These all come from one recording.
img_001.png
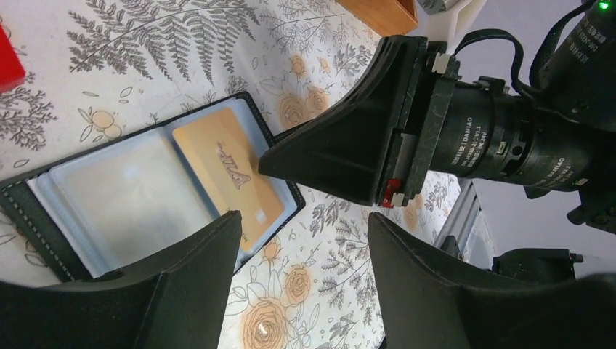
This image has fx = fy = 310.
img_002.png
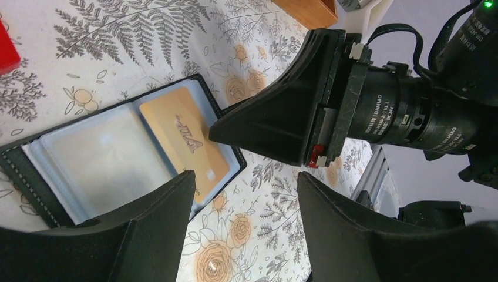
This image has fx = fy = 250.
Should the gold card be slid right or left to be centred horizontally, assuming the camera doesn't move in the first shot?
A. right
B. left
A
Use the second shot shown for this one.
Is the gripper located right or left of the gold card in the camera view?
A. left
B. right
B
